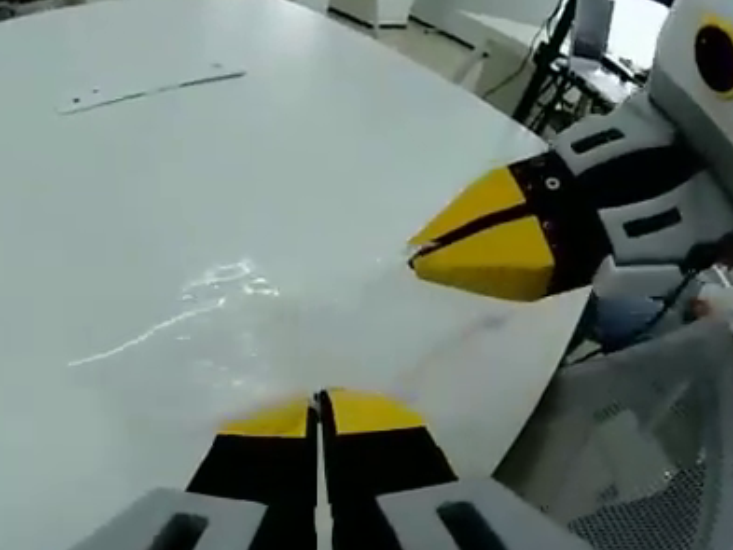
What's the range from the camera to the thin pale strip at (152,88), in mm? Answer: around 437 millimeters
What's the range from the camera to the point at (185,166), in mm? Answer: around 364 millimeters
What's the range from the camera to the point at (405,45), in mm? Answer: around 3288 millimeters
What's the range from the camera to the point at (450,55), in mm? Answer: around 3523 millimeters
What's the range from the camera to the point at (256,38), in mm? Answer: around 655 millimeters
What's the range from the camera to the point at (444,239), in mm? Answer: around 141 millimeters
